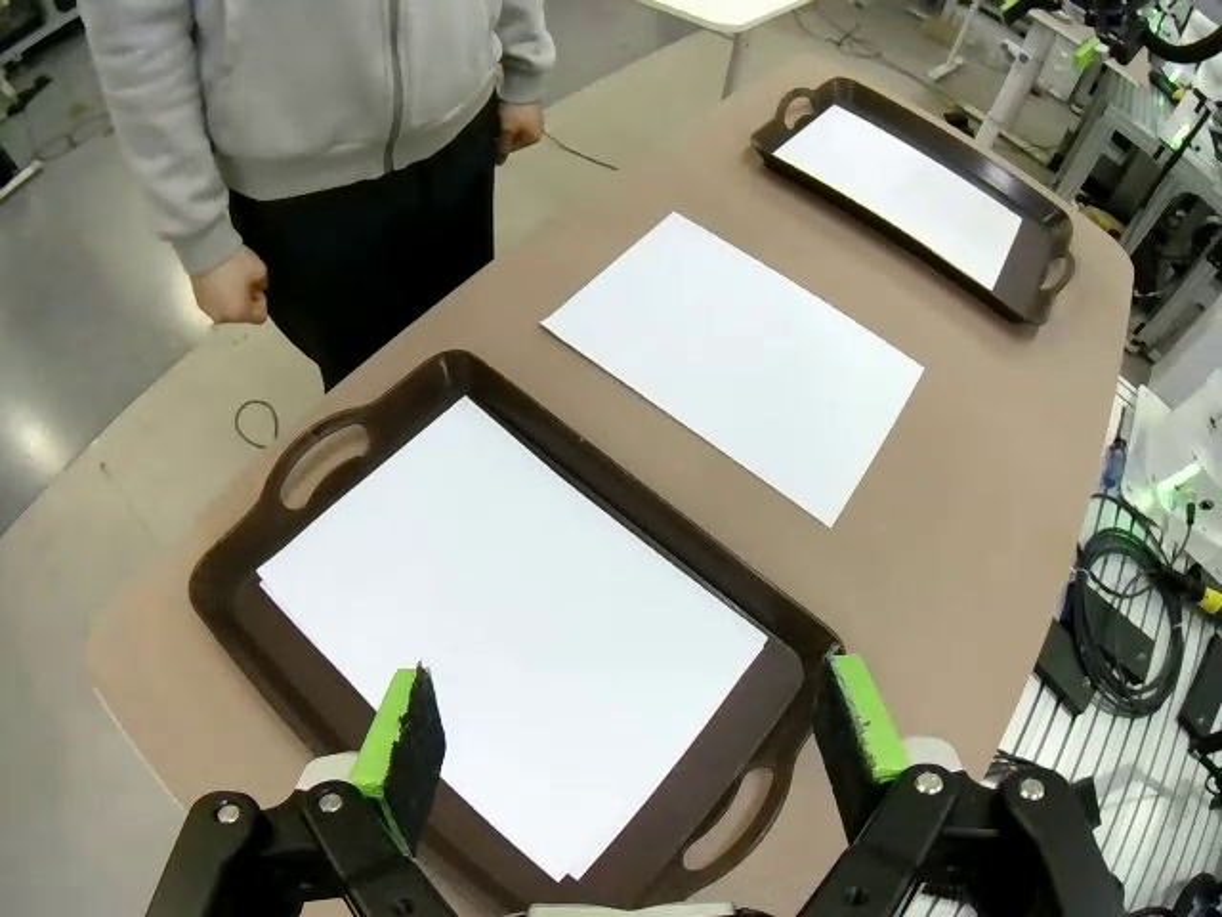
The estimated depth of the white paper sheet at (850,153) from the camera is 0.762 metres.
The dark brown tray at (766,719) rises 0.023 metres from the work surface.
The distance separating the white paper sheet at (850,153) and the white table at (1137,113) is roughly 1.756 metres.
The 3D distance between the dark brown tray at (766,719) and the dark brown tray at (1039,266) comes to 0.654 metres.
